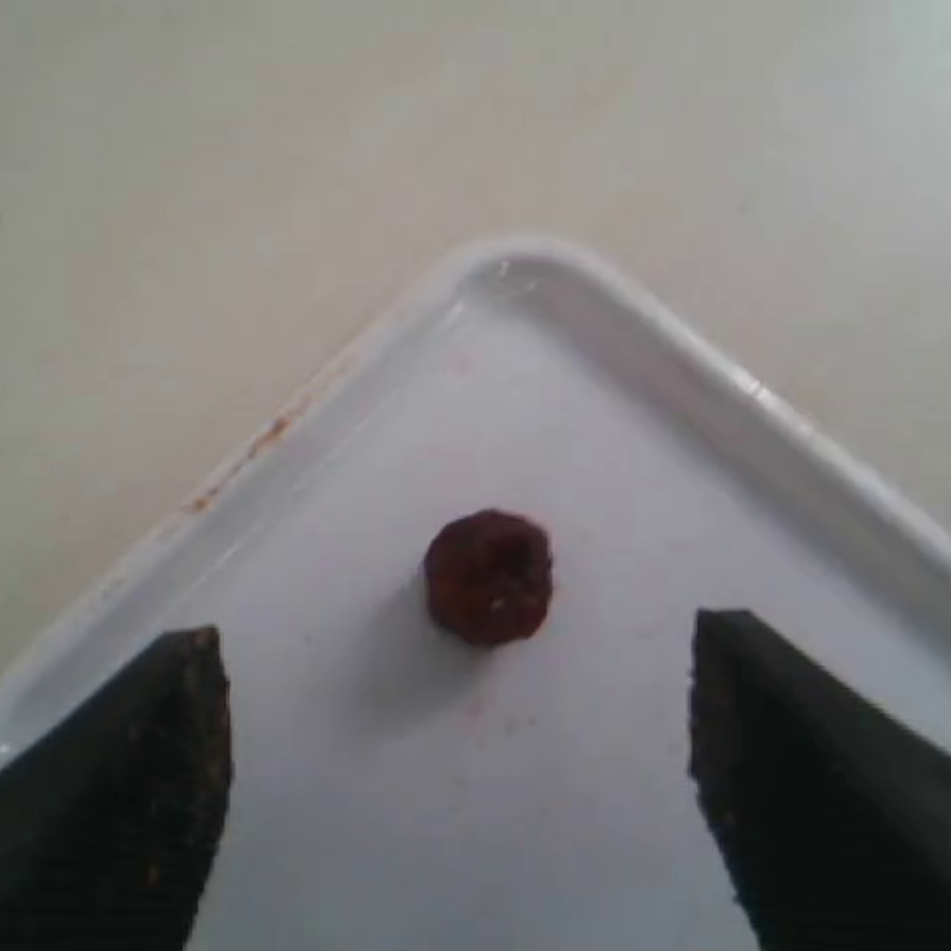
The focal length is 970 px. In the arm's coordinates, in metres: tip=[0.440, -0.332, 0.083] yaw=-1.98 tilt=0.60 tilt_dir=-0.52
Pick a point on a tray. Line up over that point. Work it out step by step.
Tray: pixel (438, 793)
Spot straight below the gripper: (413, 681)
Error right in the image ~ 0.005 m
Error up in the image ~ -0.023 m
Image right, in the arm's axes = (cos(yaw), sin(yaw)) = (cos(-1.98), sin(-1.98)) = (-0.398, -0.917)
Image up, in the arm's axes = (-sin(yaw), cos(yaw)) = (0.917, -0.398)
Move = error right * image right + error up * image up = 0.005 * (-0.398, -0.917) + (-0.023) * (0.917, -0.398) = (-0.023, 0.005) m
New position = tip + move = (0.440, -0.332) + (-0.023, 0.005) = (0.417, -0.327) m
Length of the move = sqrt((-0.023)**2 + 0.005**2) = 0.024 m
Lined up to begin with (within 0.02 m)? 0.024 >= 0.02, so no
